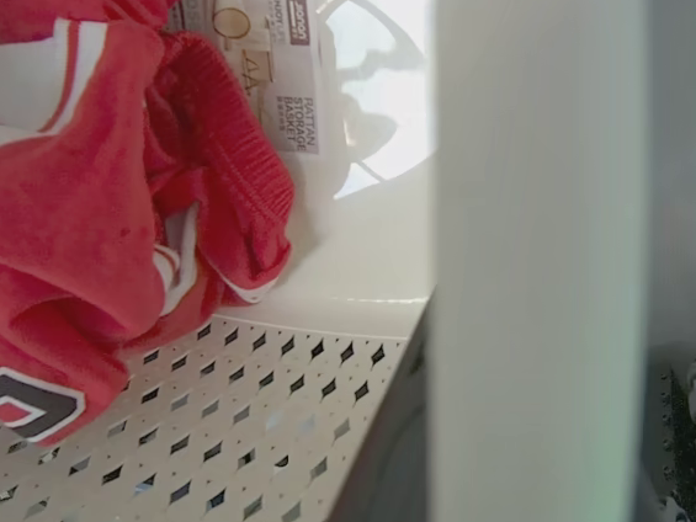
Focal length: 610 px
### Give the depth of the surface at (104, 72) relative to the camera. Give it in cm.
19.7 cm

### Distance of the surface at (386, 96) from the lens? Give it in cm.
21.3 cm

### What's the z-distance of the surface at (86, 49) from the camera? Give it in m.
0.196 m

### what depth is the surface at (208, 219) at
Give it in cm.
22.8 cm

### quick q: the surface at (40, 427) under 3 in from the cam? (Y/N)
N

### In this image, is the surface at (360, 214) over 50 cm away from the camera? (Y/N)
N

